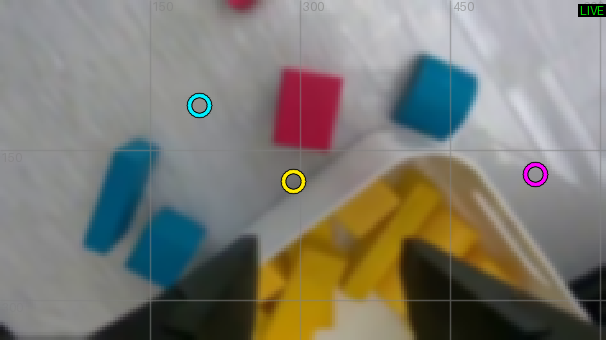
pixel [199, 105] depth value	0.225 m
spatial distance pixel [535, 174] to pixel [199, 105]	0.192 m
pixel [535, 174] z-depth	0.233 m
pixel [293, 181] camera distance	0.237 m
